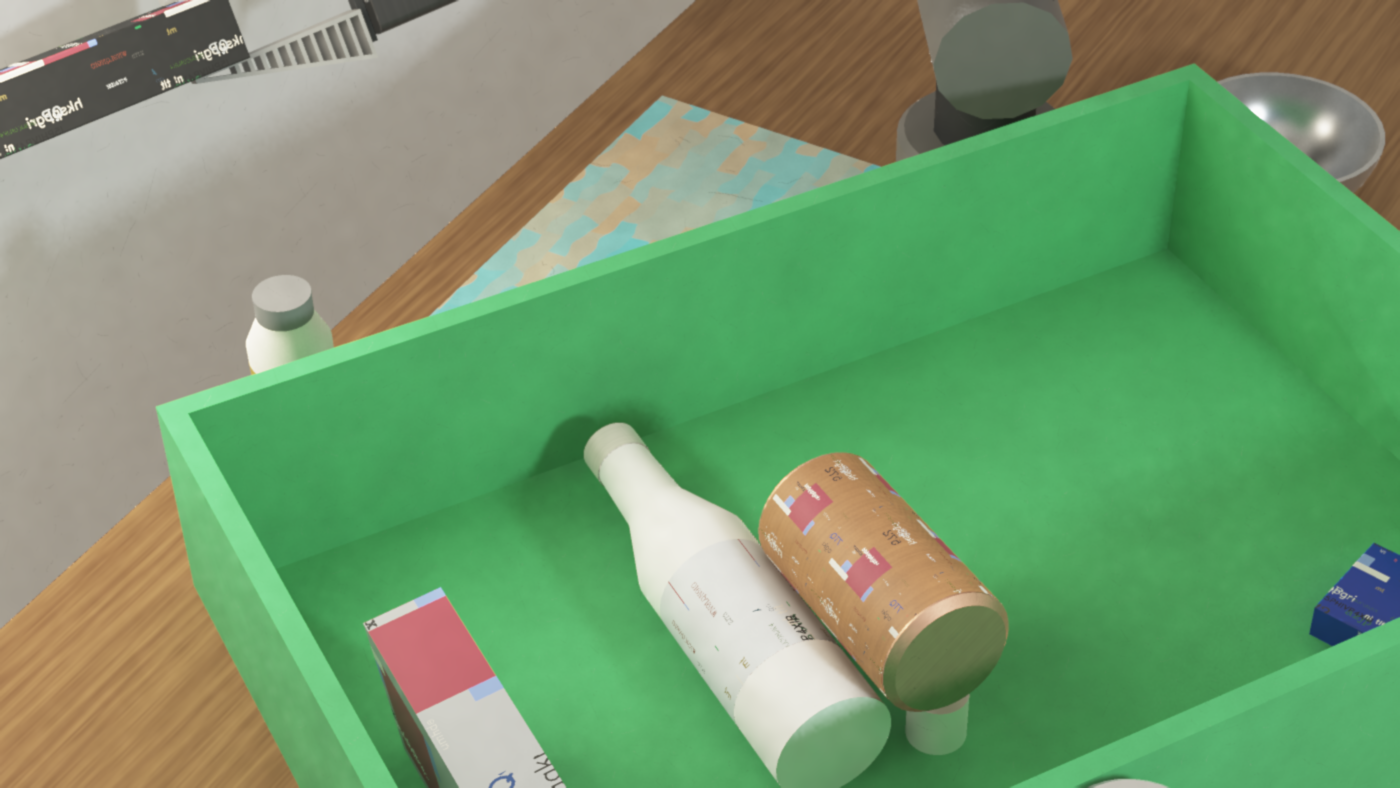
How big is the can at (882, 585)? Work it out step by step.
Real span ≈ 13.3 cm
Endpoints: (783, 479), (977, 686)
Span in the image = √((977 − 783)² + (686 − 479)²) = 284 px
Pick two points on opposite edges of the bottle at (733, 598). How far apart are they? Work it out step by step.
Real span ≈ 5.8 cm
Endpoints: (676, 640), (776, 568)
Span in the image = √((776 − 676)² + (640 − 568)²) = 123 px
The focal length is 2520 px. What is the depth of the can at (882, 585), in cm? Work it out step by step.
Distance from the camera = focal length × real span ÷ span in the image = 2520 × 13.3 ÷ 284 = 118.0 cm
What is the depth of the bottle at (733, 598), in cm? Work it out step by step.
Distance from the camera = focal length × real span ÷ span in the image = 2520 × 5.8 ÷ 123 = 118.8 cm
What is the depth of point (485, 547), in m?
1.283
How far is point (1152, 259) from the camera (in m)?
1.452
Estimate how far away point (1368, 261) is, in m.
1.289
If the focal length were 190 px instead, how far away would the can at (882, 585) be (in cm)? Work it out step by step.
Distance from the camera = focal length × real span ÷ span in the image = 190 × 13.3 ÷ 284 = 8.9 cm
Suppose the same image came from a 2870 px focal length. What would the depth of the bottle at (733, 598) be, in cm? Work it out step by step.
Distance from the camera = focal length × real span ÷ span in the image = 2870 × 5.8 ÷ 123 = 135.3 cm
